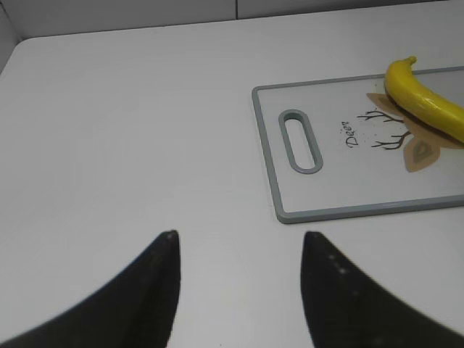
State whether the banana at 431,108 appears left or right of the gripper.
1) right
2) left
1)
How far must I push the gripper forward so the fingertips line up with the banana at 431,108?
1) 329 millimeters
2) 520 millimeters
1)
